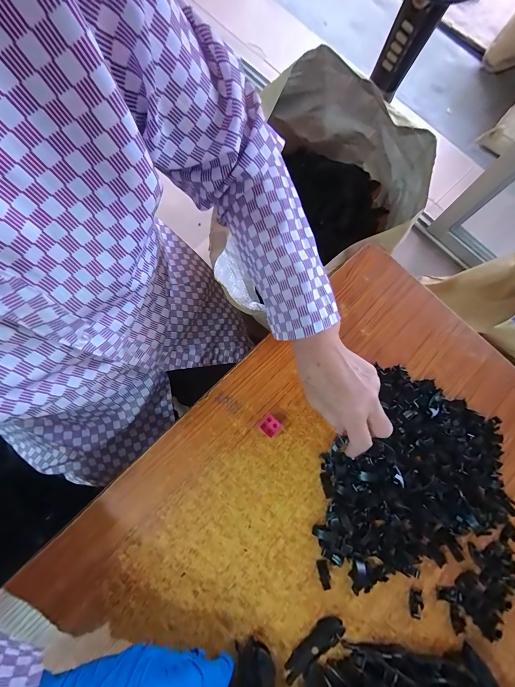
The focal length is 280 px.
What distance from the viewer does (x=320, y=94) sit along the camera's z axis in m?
0.46

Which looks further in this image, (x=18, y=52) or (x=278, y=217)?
(x=278, y=217)

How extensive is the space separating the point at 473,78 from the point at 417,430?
1.85 metres

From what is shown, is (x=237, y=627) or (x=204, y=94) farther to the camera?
(x=237, y=627)

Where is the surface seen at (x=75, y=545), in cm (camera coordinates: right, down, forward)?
(-19.9, 22.1, 30.9)

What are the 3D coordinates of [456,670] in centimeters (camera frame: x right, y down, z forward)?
(20.7, 34.2, 29.5)

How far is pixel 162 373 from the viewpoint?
40.0 centimetres

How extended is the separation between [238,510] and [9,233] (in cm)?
32.9

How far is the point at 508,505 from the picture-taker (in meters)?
0.34

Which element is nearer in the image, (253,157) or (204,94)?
(204,94)

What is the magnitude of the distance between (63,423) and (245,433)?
9.58 inches

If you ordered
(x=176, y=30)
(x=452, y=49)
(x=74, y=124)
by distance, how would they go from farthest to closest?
(x=452, y=49) → (x=176, y=30) → (x=74, y=124)

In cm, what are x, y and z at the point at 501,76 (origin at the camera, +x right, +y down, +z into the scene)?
(108.6, -118.7, 126.0)

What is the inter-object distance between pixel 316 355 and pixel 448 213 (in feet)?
3.54

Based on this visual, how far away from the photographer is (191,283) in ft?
1.44

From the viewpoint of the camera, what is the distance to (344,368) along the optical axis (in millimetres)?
287

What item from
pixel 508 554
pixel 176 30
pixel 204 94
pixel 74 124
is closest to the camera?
pixel 74 124

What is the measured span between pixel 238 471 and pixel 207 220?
932 mm

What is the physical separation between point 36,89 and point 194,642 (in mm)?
469

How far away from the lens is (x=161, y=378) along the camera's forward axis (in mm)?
405

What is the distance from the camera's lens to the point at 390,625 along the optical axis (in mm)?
309

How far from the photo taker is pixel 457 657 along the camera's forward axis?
0.30m

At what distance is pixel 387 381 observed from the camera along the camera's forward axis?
14.06 inches
